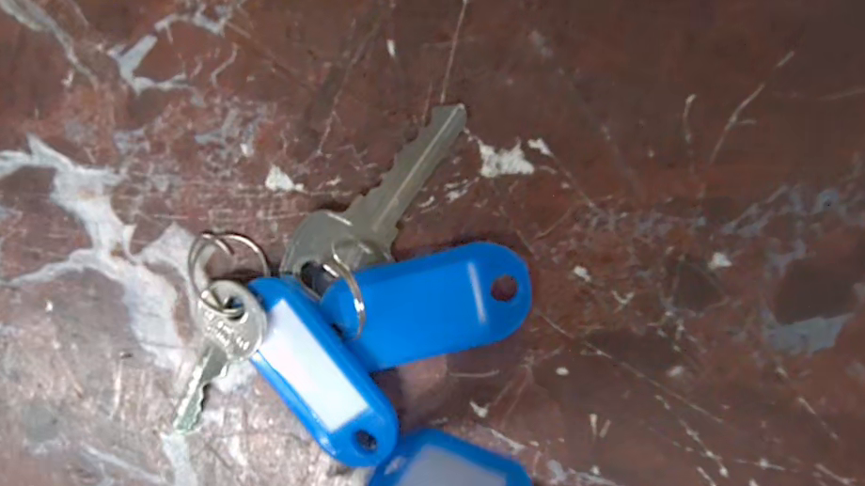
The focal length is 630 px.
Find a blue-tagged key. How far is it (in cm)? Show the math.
Position in the image: (448, 300)
Edges: (338, 328), (531, 281)
Apparent size = √((531 - 338)² + (328 - 281)²) = 199 px
Physical size ≈ 4.4 cm
Depth = focal length × physical size / apparent size = 630 × 4.4 / 199 = 13.9 cm
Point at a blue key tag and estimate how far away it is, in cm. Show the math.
Position in the image: (304, 359)
Edges: (249, 284), (380, 463)
Apparent size = √((380 - 249)² + (463 - 284)²) = 222 px
Physical size ≈ 4.9 cm
Depth = focal length × physical size / apparent size = 630 × 4.9 / 222 = 13.9 cm
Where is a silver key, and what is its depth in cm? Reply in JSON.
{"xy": [348, 238], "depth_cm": 14.3}
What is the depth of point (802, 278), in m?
0.14
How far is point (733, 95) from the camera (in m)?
0.13
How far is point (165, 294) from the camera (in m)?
0.15
